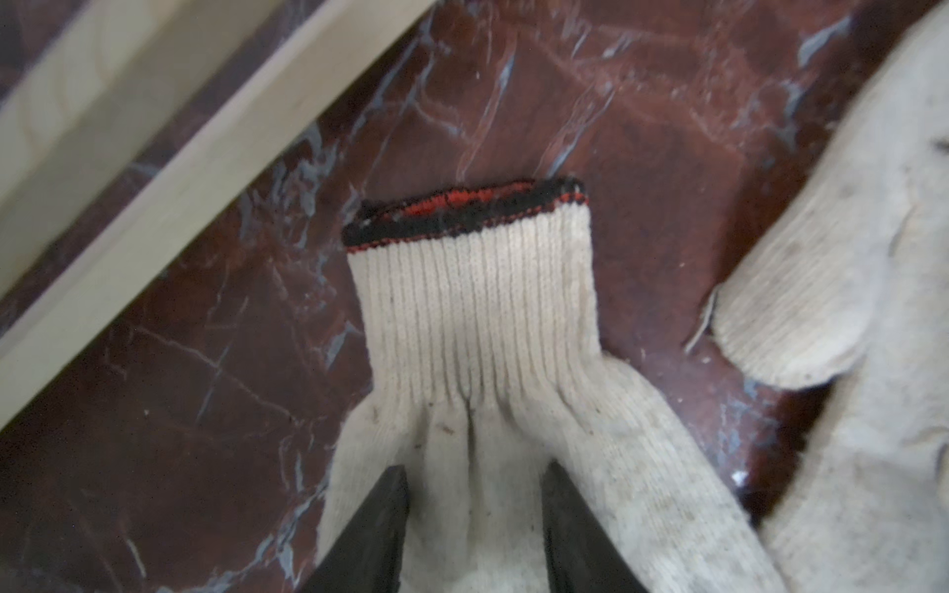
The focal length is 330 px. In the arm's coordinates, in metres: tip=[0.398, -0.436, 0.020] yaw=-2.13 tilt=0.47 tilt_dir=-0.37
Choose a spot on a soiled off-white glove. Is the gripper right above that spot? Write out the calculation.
Soiled off-white glove: pixel (835, 297)
Going straight down, the gripper lands at: (473, 483)
Error right in the image ~ 0.087 m
Error up in the image ~ 0.050 m
Image right, in the arm's axes = (cos(yaw), sin(yaw)) = (cos(-2.13), sin(-2.13)) = (-0.531, -0.848)
Image up, in the arm's axes = (-sin(yaw), cos(yaw)) = (0.848, -0.531)
Move = error right * image right + error up * image up = 0.087 * (-0.531, -0.848) + 0.050 * (0.848, -0.531) = (-0.004, -0.100) m
Target = tip + move = (0.398, -0.436) + (-0.004, -0.100) = (0.394, -0.536) m
Length of the move = sqrt((-0.004)**2 + (-0.100)**2) = 0.100 m
Lined up (within 0.02 m)? 0.100 >= 0.02, so no
